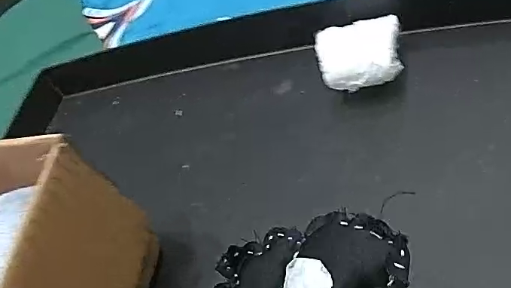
[request] If someone denied that the black stitched fabric toy is farther from the camera than the white wad, would they be right or wrong?
[reply] right
[request] In a camera coordinate system whose z axis points into the scene, would the white wad sit at a lower z than the black stitched fabric toy?
[reply] no
